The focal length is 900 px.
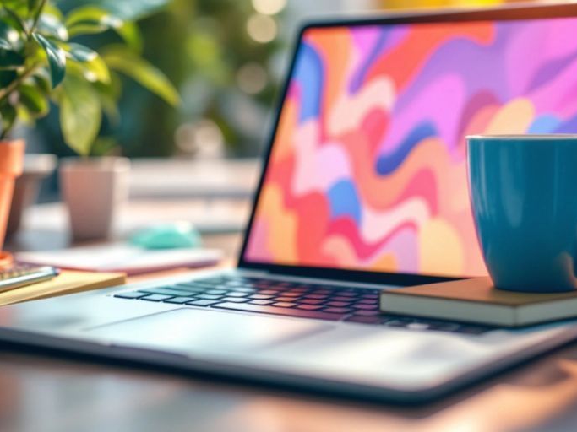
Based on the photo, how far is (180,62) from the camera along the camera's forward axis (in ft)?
12.9

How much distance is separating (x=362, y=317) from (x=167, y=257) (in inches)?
17.8

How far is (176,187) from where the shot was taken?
2.03 metres

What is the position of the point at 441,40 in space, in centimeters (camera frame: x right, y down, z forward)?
(15, -18, 90)

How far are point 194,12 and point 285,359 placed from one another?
12.6ft

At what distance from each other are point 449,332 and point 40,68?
539 mm

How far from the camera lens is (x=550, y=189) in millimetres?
607

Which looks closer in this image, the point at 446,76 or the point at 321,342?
the point at 321,342

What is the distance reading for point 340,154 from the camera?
0.94 metres

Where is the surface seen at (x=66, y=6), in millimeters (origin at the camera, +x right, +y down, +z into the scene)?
(-911, -861, 3701)

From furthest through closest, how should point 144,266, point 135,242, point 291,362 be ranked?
point 135,242
point 144,266
point 291,362

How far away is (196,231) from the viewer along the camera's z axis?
1.40 metres

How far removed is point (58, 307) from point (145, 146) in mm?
3407

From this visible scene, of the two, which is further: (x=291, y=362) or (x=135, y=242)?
(x=135, y=242)

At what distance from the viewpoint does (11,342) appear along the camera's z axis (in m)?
0.61

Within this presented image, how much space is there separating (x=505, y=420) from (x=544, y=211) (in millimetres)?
215

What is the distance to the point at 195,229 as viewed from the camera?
1.43 meters

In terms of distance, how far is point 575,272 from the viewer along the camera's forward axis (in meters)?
0.62

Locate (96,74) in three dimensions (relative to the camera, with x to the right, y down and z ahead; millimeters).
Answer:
(-203, -150, 956)

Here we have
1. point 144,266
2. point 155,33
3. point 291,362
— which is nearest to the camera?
point 291,362

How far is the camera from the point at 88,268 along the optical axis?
92cm

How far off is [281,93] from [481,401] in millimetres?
577

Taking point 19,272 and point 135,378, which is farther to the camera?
point 19,272
